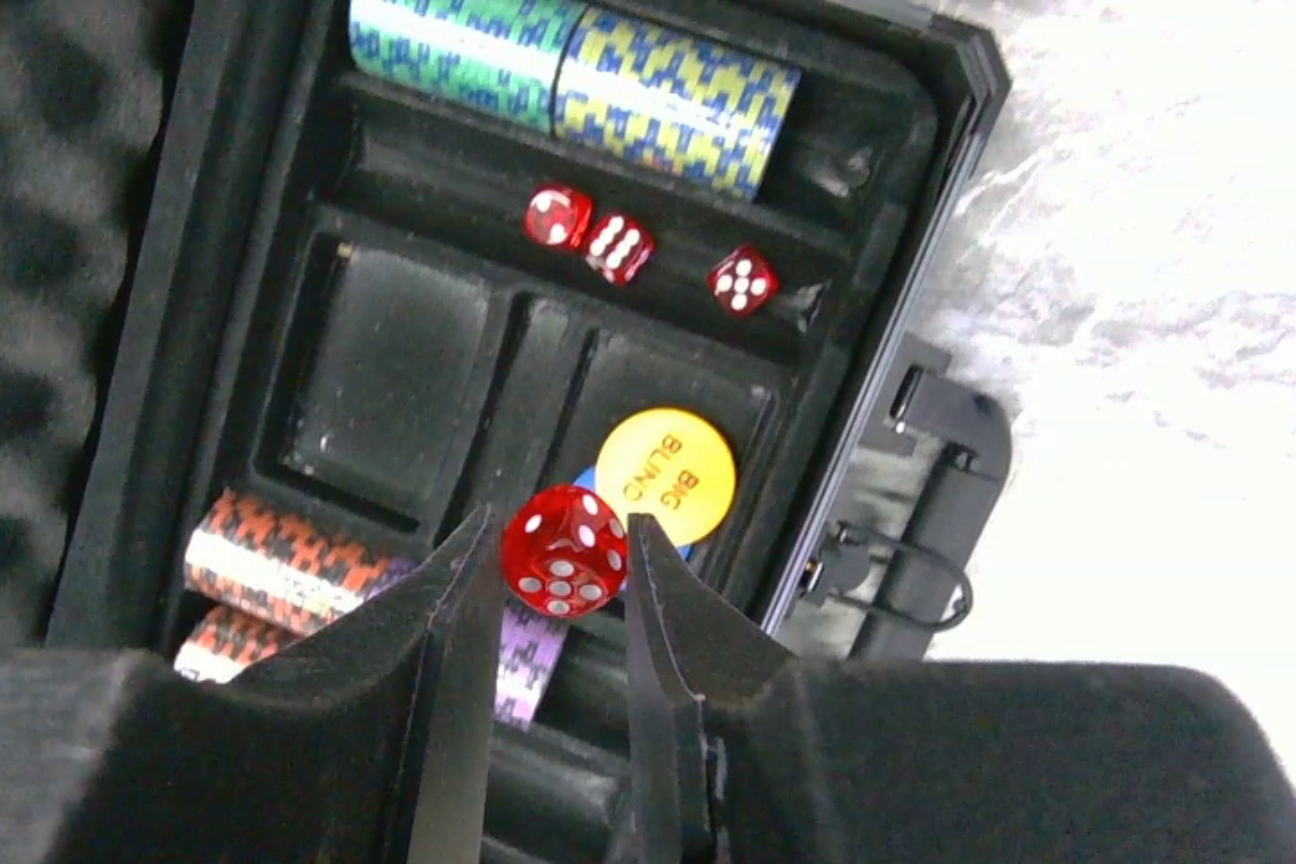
Side to side, the width of the small red translucent die at column 742, row 279 is about 0.018 m.
In camera coordinates, the small red translucent die at column 742, row 279 has a depth of 0.250 m.
The range from the camera to the yellow disc at column 663, row 459 is 0.273 m.
